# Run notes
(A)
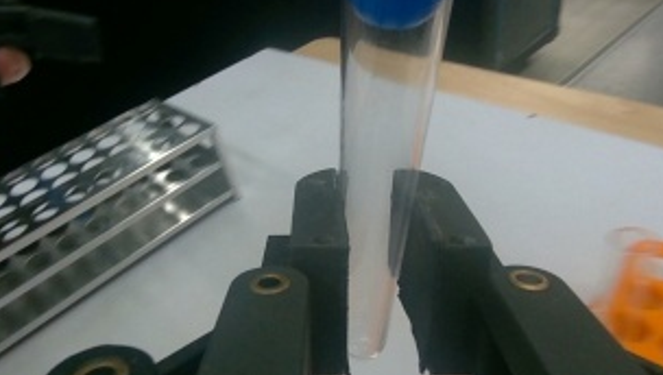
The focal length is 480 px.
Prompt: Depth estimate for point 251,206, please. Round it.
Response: 41 centimetres.

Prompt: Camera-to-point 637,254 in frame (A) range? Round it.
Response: 24 centimetres.

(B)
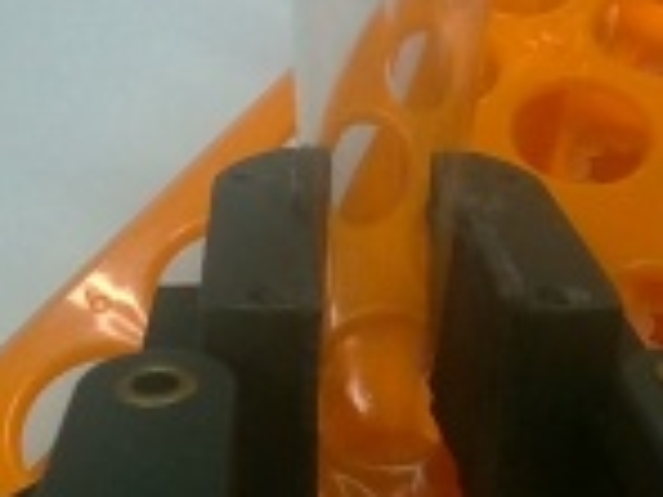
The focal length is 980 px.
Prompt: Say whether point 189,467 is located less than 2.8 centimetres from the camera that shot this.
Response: No.

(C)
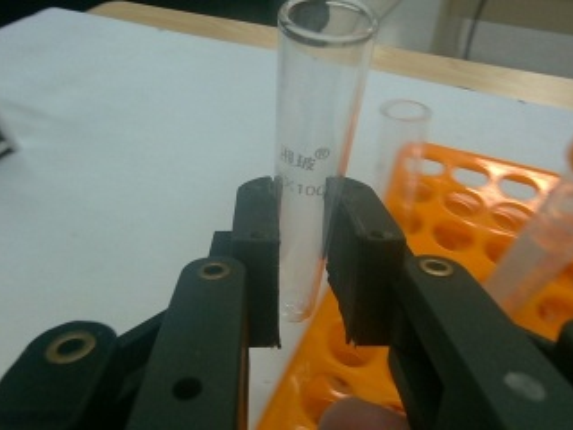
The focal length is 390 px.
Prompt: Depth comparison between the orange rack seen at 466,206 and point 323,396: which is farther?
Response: The orange rack seen at 466,206.

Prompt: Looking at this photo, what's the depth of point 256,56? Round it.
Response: 41 centimetres.

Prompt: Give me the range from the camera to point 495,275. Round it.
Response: 14 centimetres.

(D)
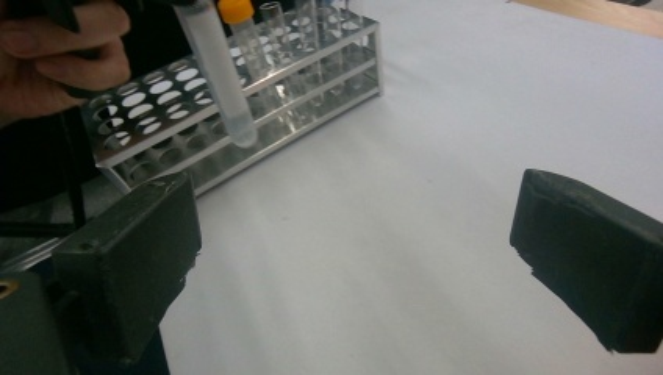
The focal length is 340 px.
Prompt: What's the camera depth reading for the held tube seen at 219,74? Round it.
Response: 14 centimetres.

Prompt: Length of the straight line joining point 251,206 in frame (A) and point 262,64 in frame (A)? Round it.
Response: 31 centimetres.

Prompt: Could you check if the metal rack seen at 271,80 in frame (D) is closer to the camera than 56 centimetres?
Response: Yes.

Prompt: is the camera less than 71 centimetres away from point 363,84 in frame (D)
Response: Yes.

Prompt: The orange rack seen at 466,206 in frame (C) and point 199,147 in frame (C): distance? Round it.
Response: 20 centimetres.

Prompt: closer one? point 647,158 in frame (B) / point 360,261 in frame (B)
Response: Point 360,261 in frame (B).

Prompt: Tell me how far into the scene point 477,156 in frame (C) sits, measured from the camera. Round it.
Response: 21 centimetres.

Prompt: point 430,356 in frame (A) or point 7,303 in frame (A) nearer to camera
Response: Point 430,356 in frame (A).

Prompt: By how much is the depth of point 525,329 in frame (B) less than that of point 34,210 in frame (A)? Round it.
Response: 24 centimetres.

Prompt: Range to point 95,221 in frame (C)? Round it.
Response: 25 centimetres.

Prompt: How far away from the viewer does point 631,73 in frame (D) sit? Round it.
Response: 30 centimetres.

